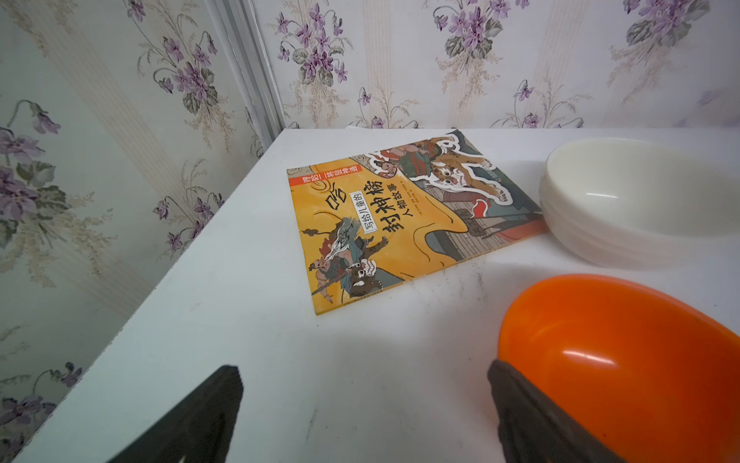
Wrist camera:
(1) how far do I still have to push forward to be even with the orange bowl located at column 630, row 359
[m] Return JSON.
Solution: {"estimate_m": 0.03}
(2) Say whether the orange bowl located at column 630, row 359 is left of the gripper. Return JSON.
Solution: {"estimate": false}
